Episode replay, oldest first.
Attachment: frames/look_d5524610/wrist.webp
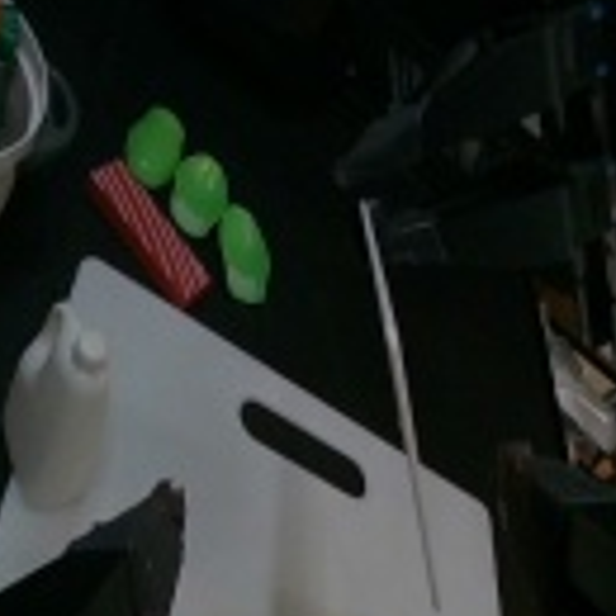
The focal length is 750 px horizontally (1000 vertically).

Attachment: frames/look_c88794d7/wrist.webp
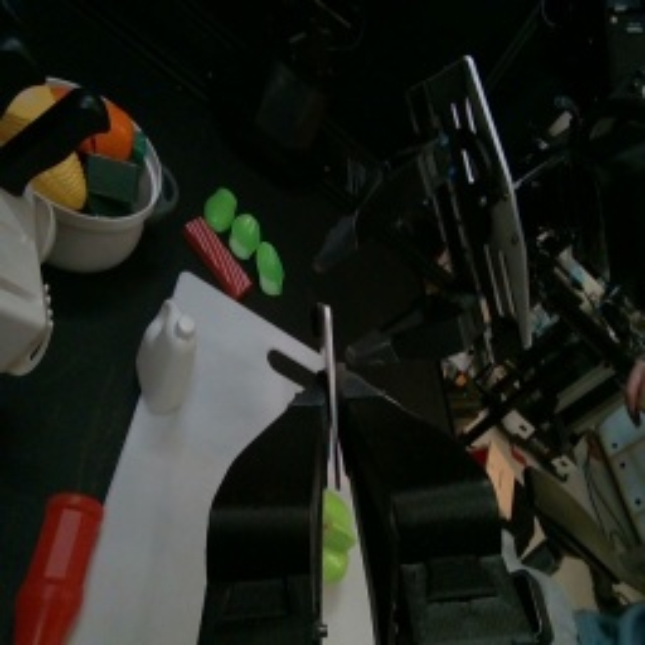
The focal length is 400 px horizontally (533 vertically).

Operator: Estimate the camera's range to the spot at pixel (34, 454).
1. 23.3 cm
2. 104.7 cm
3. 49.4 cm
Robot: 1
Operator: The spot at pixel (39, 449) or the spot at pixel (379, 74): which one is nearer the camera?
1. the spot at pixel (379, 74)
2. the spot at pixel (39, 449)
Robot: 2
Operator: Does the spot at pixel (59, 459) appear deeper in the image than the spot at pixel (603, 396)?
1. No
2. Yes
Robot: 1
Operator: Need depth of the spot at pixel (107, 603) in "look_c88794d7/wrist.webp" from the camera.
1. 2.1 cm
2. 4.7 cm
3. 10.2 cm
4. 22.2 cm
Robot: 4
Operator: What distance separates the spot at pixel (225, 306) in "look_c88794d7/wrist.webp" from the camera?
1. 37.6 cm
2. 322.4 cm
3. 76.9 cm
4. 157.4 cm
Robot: 1
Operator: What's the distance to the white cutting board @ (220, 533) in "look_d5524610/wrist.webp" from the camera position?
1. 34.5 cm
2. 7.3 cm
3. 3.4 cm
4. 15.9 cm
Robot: 1
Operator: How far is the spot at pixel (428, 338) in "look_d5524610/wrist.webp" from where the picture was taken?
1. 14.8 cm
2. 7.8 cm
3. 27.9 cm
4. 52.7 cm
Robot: 4
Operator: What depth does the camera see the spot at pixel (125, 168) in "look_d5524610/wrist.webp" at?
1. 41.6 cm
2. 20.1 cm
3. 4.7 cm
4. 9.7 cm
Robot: 1
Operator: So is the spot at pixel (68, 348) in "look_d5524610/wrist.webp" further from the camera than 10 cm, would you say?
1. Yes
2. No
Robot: 1
